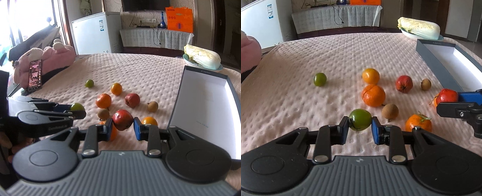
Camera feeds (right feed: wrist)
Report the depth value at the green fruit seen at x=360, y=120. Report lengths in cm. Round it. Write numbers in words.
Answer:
Fifteen centimetres.
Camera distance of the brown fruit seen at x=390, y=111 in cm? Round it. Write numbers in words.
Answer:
Twenty centimetres.
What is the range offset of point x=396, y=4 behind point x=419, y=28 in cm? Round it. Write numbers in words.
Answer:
One hundred twenty-five centimetres.
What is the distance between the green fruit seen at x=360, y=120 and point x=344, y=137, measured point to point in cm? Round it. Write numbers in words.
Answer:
Four centimetres.
